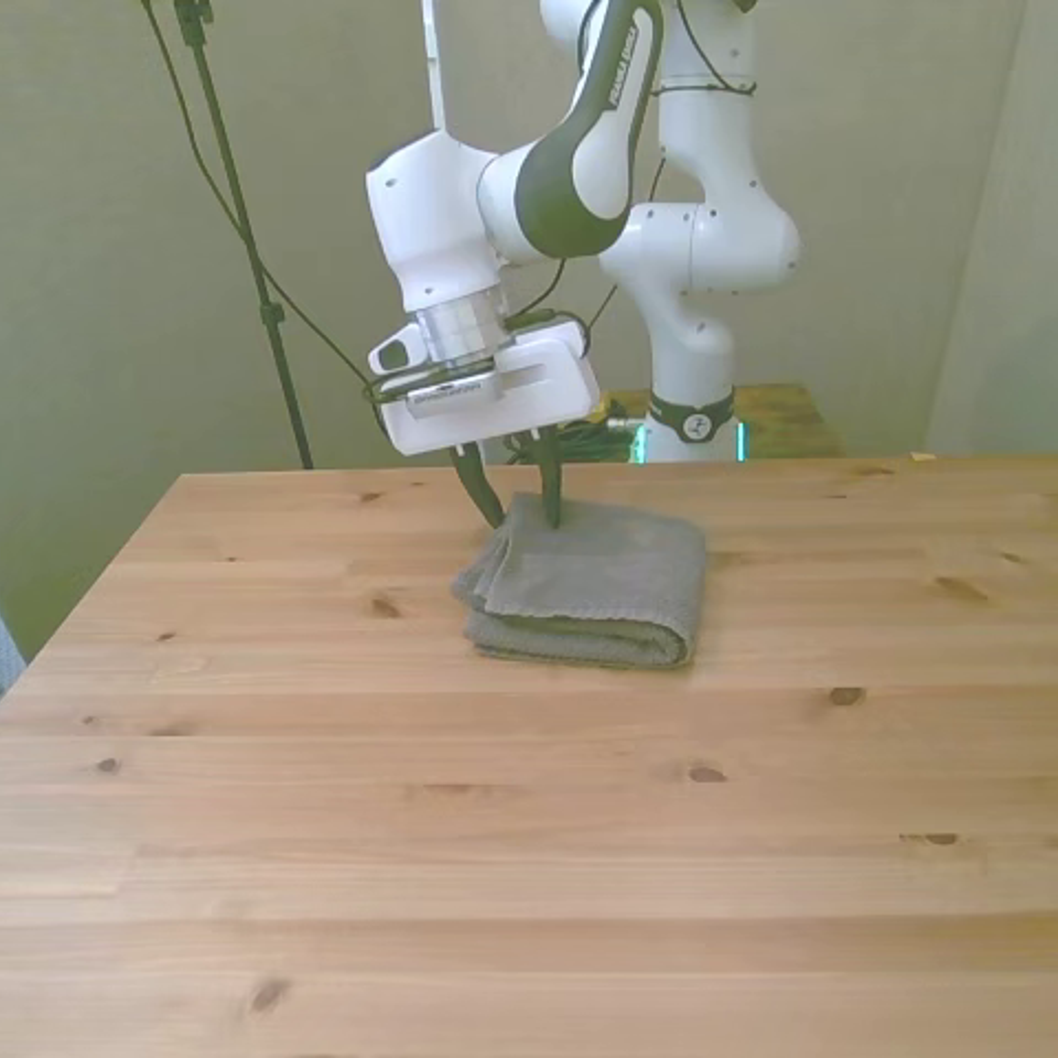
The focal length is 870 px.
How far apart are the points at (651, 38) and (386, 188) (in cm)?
26.3
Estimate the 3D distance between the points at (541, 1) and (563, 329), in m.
0.32
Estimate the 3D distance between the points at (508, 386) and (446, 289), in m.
0.10
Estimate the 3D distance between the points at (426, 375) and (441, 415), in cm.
4.1
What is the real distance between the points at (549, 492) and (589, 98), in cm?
32.8
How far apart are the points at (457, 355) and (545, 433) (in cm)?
10.4
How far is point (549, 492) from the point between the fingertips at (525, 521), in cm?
4.8
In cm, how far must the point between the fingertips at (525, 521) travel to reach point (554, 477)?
6.3
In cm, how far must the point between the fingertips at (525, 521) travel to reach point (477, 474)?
6.4
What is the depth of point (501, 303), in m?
0.74
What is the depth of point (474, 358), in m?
0.74
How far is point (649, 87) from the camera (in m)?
0.73
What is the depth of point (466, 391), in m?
0.77
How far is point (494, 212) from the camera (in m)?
0.72
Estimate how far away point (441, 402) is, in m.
0.78
